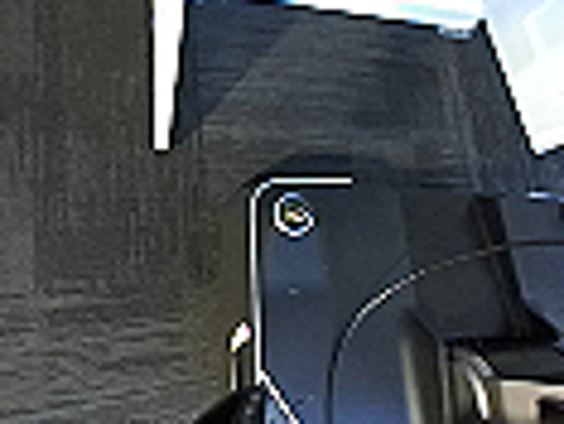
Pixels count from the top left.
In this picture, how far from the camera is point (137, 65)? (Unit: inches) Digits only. 34.3
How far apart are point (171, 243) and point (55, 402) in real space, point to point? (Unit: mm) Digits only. 308
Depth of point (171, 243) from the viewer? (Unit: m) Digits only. 0.813
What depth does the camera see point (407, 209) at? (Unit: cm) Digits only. 69.5
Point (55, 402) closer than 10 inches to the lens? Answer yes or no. No
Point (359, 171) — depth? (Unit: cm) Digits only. 95.8
